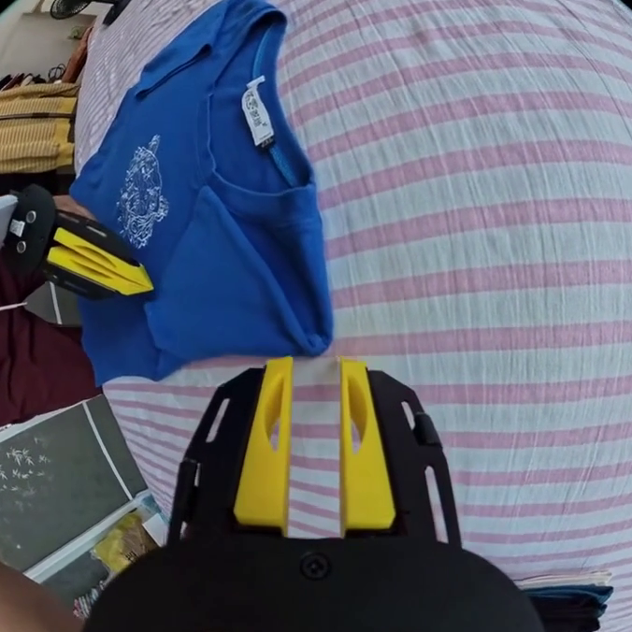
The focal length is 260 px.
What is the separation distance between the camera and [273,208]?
0.665ft

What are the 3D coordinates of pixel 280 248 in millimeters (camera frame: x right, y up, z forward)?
(-30, 57, 217)

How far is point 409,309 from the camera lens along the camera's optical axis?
0.598 ft

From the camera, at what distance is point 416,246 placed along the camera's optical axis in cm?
17.3

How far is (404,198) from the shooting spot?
17.1 centimetres

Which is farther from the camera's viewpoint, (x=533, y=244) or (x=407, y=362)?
(x=407, y=362)

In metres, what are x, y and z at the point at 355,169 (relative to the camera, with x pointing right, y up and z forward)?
(0.029, 0.112, 0.184)

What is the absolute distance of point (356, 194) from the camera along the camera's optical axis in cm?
18.9

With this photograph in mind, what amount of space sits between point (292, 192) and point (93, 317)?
60.0 cm

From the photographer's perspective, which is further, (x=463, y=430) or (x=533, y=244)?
(x=463, y=430)

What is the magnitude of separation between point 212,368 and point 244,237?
16.1 cm

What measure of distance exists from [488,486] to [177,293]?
39.0 centimetres

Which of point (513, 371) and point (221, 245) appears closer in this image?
point (513, 371)

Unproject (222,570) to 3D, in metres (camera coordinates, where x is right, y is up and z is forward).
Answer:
(-0.019, -0.050, 0.034)

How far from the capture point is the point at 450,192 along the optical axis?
0.155m

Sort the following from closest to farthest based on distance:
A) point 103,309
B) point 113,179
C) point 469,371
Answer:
point 469,371 → point 113,179 → point 103,309

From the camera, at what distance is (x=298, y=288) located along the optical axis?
0.715 ft

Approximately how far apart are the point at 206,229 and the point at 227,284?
66mm

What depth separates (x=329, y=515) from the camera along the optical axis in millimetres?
249

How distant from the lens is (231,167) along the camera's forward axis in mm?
234

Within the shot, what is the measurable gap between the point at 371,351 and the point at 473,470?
0.134 m

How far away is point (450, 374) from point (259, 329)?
0.560ft

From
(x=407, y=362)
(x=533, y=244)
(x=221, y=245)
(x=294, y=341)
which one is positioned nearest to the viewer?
(x=533, y=244)
